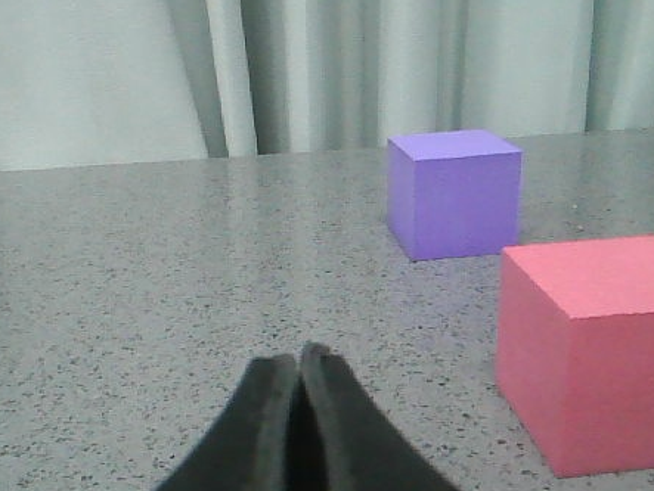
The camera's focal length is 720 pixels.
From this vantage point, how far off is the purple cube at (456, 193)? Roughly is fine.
Roughly 402 mm from the viewpoint.

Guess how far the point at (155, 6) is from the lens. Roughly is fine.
Roughly 604 mm from the viewpoint.

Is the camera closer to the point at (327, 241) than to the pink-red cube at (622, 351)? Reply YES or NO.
NO

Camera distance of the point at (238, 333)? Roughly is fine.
Looks like 340 mm.

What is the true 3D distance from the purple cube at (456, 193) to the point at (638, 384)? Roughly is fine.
They're about 185 mm apart.

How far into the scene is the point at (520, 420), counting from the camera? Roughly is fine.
271 mm from the camera.

